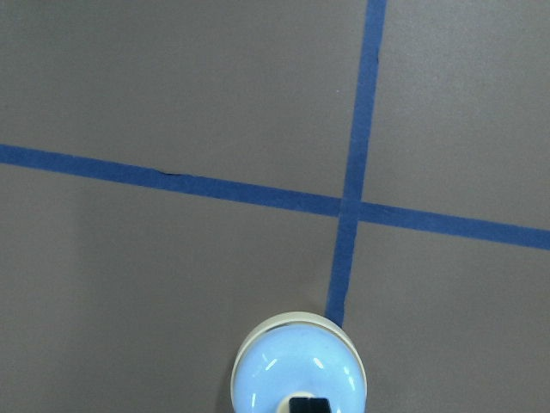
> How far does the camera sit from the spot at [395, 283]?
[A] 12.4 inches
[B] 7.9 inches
[B]
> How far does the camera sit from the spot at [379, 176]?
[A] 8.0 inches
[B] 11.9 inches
[A]
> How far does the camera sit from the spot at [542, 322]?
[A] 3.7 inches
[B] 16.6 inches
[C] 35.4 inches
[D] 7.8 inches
[D]
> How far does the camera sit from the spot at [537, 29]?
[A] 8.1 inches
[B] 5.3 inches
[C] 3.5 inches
[A]
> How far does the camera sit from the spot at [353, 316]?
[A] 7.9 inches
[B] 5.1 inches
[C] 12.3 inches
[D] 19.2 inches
[A]
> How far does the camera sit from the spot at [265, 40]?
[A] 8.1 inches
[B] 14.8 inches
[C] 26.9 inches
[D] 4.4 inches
[A]
